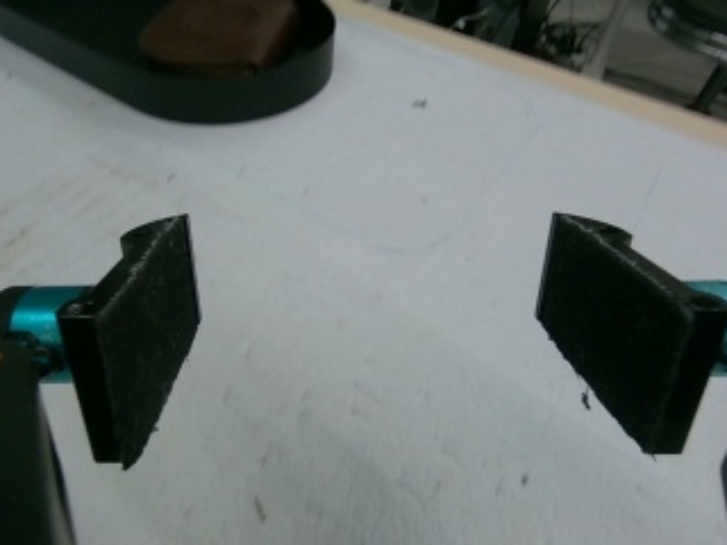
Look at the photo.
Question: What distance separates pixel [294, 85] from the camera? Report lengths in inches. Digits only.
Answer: 11.5

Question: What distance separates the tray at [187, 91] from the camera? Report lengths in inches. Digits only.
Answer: 10.6

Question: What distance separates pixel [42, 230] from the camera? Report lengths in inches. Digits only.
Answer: 8.7

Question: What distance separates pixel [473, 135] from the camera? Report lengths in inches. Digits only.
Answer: 11.8

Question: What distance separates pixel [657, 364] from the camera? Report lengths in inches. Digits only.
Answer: 3.2

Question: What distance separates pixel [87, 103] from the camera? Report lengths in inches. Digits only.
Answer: 11.5

